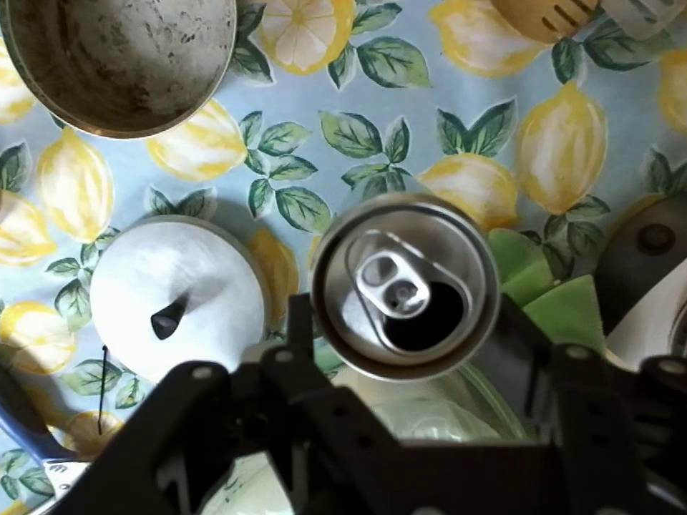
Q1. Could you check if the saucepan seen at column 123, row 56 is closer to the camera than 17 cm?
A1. no

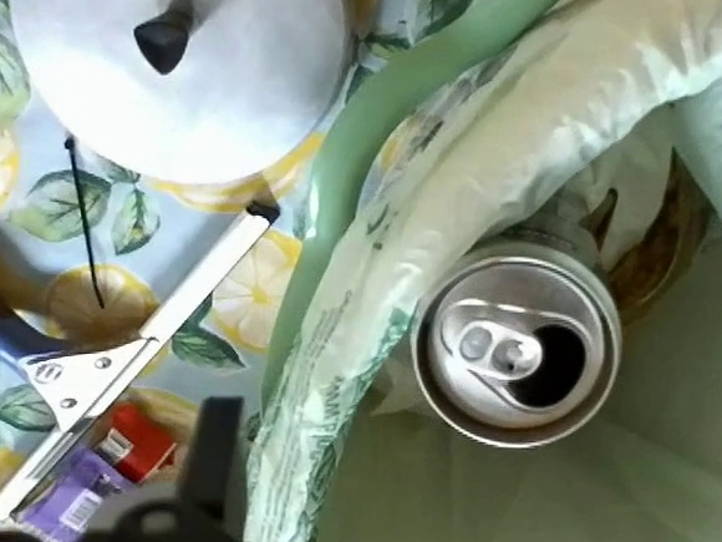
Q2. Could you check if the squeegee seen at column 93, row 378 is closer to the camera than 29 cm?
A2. no

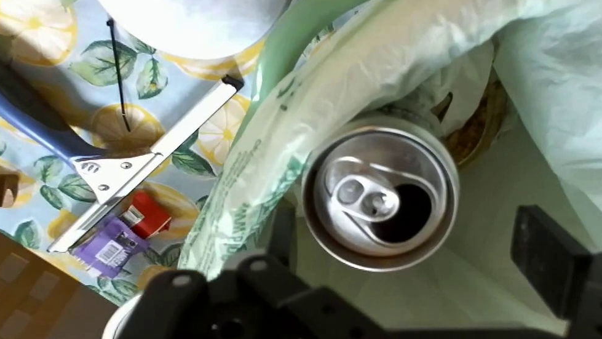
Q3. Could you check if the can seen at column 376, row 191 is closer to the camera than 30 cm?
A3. yes

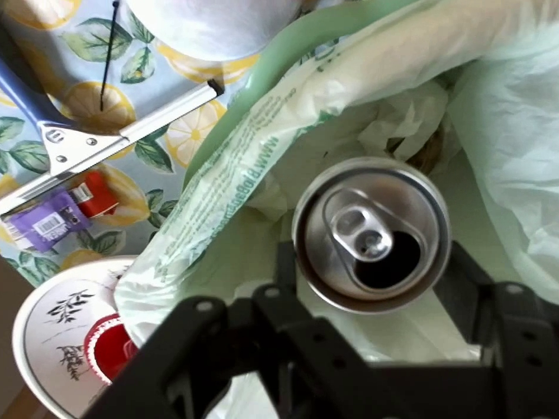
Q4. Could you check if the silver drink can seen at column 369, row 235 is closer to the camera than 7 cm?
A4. no

